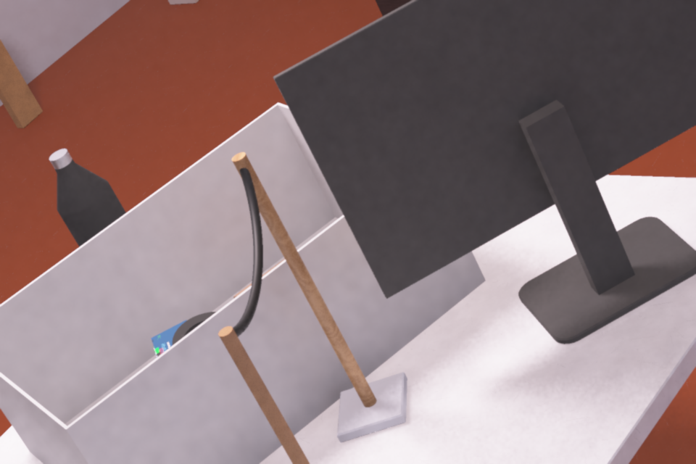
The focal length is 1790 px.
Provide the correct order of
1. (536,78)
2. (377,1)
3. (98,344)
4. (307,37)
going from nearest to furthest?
(536,78), (98,344), (377,1), (307,37)

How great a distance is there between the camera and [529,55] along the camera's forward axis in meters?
2.203

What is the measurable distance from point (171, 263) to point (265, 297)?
15.96 inches

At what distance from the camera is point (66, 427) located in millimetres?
2206

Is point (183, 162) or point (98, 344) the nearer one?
point (98, 344)

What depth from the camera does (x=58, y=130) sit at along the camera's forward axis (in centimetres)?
527.2

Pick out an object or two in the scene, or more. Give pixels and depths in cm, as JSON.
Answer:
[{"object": "monitor", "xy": [504, 139], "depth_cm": 223.9}]

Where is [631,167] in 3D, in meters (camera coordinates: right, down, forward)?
(0.599, -0.135, 3.781)

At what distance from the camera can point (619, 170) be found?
379.2 centimetres

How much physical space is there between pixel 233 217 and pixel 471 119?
0.615 metres

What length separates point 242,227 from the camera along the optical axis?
2.734 metres

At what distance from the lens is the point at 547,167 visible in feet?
7.353

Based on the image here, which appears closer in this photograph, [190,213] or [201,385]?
[201,385]

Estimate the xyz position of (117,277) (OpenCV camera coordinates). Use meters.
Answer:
(-0.339, 0.067, 2.641)

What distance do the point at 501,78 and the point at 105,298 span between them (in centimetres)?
75.4

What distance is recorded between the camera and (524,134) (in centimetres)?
224.1

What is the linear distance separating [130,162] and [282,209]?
2.171 metres

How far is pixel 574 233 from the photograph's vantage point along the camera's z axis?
229.1cm
